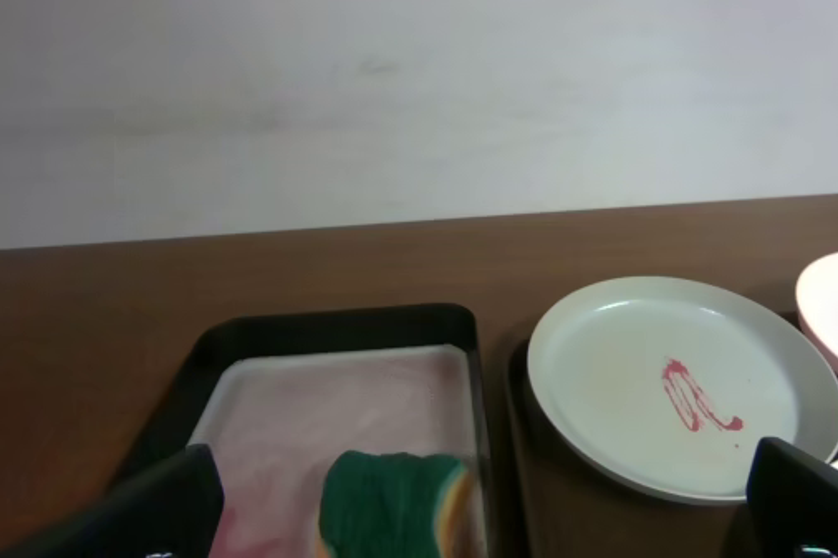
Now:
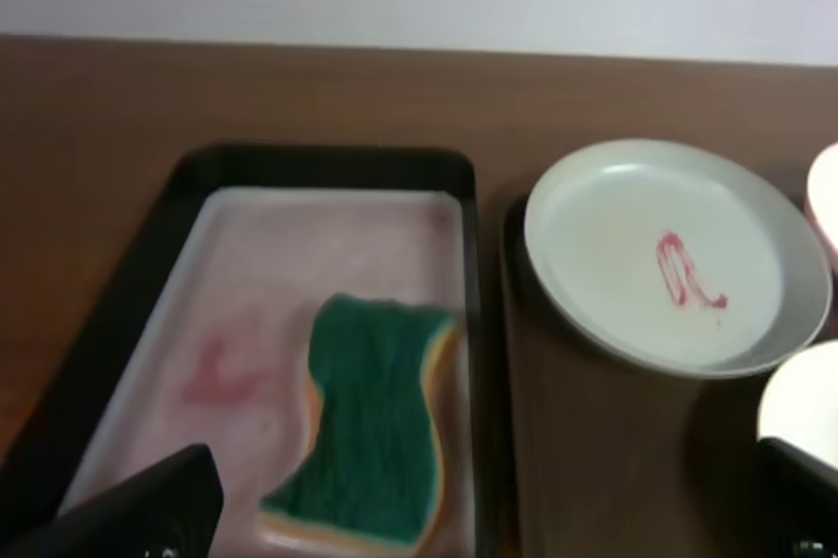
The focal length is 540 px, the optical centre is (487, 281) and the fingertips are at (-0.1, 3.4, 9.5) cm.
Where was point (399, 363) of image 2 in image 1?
[412, 517]
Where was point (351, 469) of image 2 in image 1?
out of view
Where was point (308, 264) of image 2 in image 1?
[319, 425]
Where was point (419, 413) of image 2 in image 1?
out of view
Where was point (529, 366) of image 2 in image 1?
[546, 510]
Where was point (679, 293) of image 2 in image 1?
[692, 419]
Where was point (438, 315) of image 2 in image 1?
[449, 463]
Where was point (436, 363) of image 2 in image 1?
[450, 514]
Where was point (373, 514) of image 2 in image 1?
out of view
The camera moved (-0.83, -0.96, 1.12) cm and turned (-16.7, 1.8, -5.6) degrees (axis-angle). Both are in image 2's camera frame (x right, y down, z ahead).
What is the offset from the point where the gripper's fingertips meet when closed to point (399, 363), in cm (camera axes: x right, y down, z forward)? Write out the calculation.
Match in image 1: (412, 517)
Lens distortion: small, but the point shifts too little to triangulate reliably
Estimated depth ≈ 25.3 cm
Right of the camera = (x - centre x) × depth / focal length = (399 - 487) × 25.3 / 540 = -4.1 cm
Down from the camera = (y - centre y) × depth / focal length = (363 - 281) × 25.3 / 540 = 3.8 cm
From the fingertips = (right, down, depth) - fingertips = (-4.1, 3.8, 25.3) - (-0.1, 3.4, 9.5) = (-4.0, 0.4, 15.8) cm
Between the fingers? no
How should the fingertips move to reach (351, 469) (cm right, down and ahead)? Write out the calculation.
Match in image 1: out of view, so can't triangulate
Estimated depth ≈ 21.8 cm
Right of the camera = (x - centre x) × depth / focal length = (351 - 487) × 21.8 / 540 = -5.5 cm
Down from the camera = (y - centre y) × depth / focal length = (469 - 281) × 21.8 / 540 = 7.6 cm
From the fingertips = (right, down, depth) - fingertips = (-5.5, 7.6, 21.8) - (-0.1, 3.4, 9.5) = (-5.4, 4.2, 12.3) cm
Between the fingers? no
